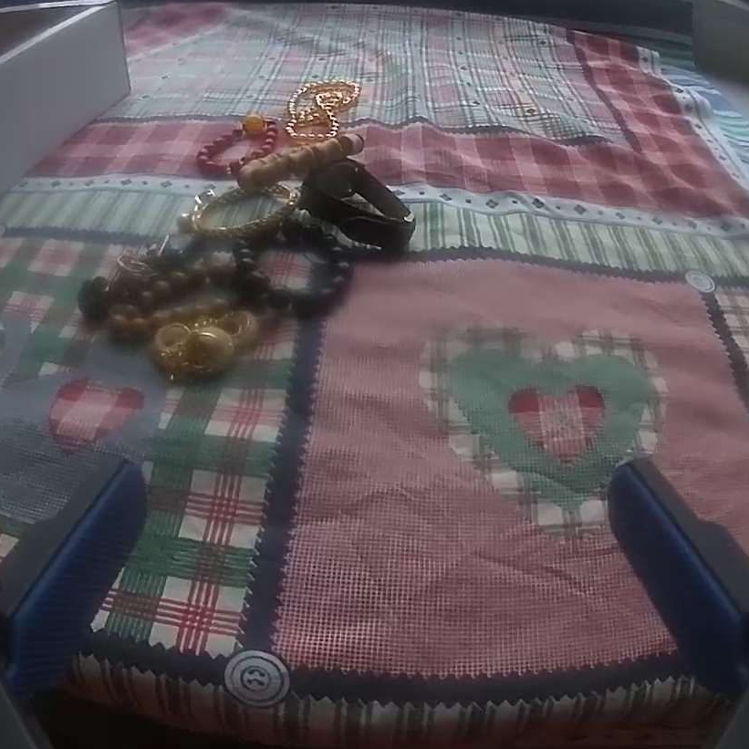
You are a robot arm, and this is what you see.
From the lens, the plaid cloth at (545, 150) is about 424 mm away.
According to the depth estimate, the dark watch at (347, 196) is 334 mm from the camera.
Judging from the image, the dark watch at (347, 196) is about 71 mm long.
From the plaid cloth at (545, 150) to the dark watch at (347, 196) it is 185 mm.
